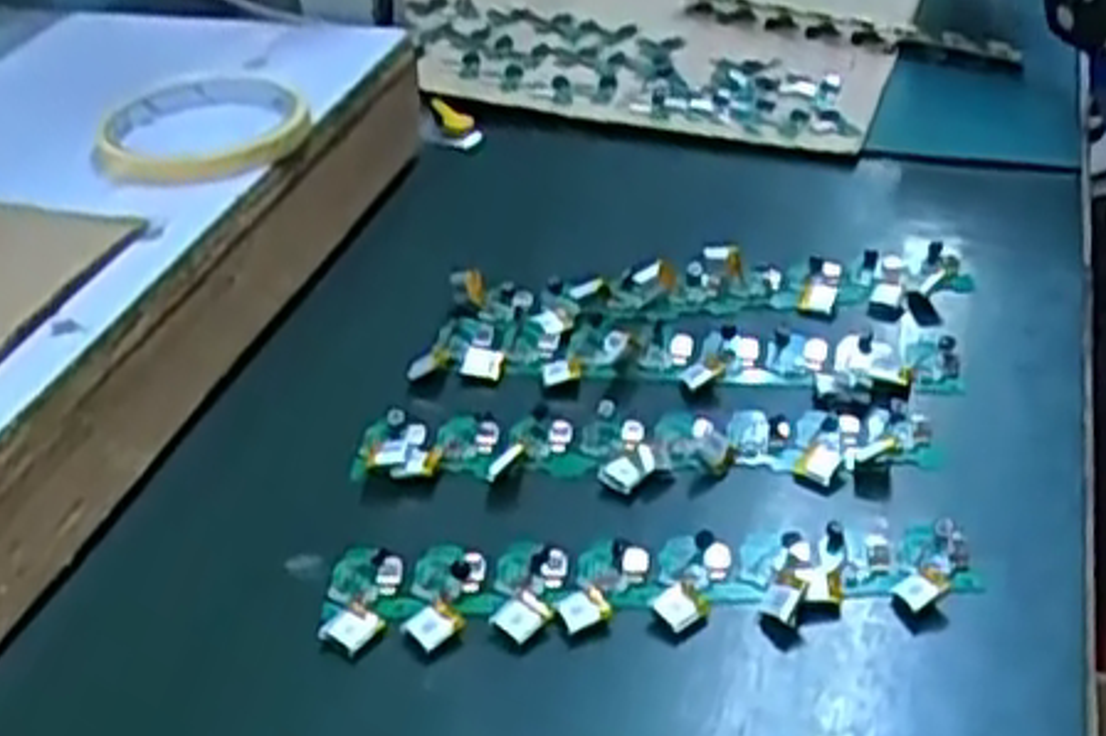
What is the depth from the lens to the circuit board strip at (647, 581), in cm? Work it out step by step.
Opposite edges: (320, 606), (973, 573)
True size parallel to the image plane ≈ 22.3 cm
Size in the image = √((973 − 320)² + (606 − 573)²) = 654 px
Focal length ≈ 1450 px
Depth = focal length × true size / size in the image = 1450 × 22.3 / 654 = 49.4 cm
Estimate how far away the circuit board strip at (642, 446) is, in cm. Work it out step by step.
Opposite edges: (360, 442), (921, 457)
True size parallel to the image plane ≈ 21.5 cm
Size in the image = √((921 − 360)² + (457 − 442)²) = 561 px
Depth = focal length × true size / size in the image = 1450 × 21.5 / 561 = 55.6 cm
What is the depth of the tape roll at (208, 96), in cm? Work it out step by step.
Opposite edges: (93, 141), (312, 116)
True size parallel to the image plane ≈ 9.5 cm
Size in the image = √((312 − 93)² + (141 − 116)²) = 220 px
Depth = focal length × true size / size in the image = 1450 × 9.5 / 220 = 62.6 cm
